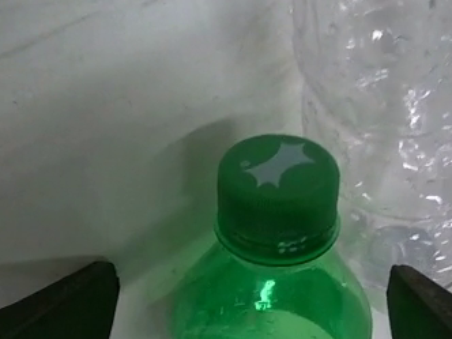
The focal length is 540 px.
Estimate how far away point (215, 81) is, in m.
0.138
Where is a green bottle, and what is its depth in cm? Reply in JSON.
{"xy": [272, 317], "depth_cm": 14.1}
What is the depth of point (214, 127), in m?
0.147
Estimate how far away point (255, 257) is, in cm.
12.9
